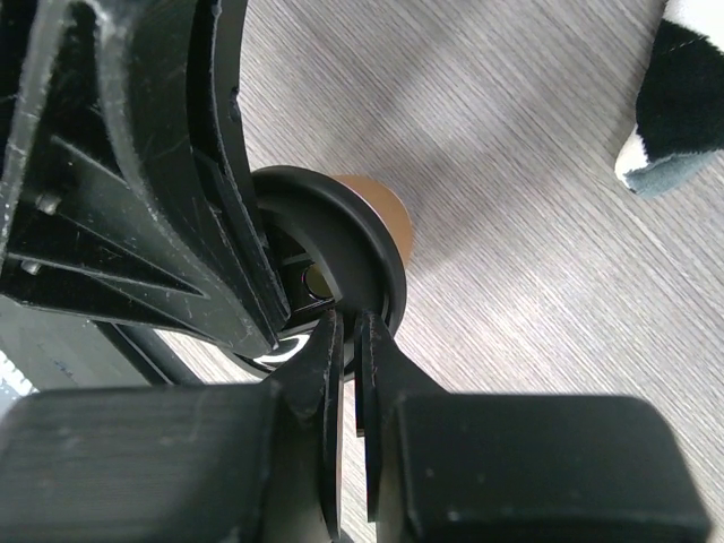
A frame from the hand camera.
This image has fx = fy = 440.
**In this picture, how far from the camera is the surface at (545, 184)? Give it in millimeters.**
219 millimeters

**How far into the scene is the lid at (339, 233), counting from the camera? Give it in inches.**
5.7 inches

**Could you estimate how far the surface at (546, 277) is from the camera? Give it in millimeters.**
232 millimeters

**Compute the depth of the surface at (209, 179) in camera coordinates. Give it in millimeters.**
114 millimeters

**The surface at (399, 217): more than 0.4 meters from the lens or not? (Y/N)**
N

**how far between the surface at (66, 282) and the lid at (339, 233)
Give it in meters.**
0.081 meters

